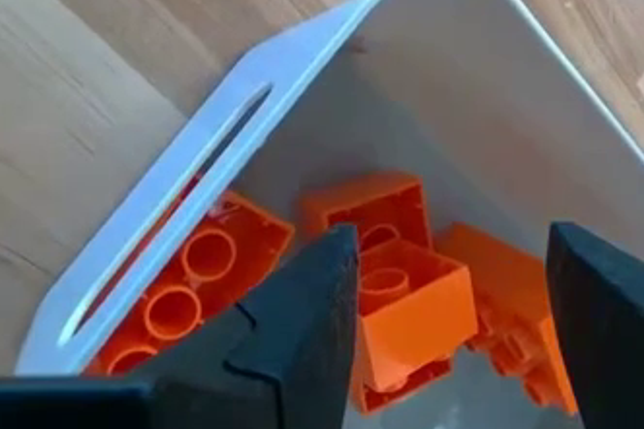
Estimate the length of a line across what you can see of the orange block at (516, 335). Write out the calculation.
Real span ≈ 5.4 cm
Edge pixels: (481, 231), (540, 404)
Apparent span = √((540 − 481)² + (404 − 231)²) = 183 px
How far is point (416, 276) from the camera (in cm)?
15.6
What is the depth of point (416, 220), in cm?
18.3
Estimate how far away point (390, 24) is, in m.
0.153
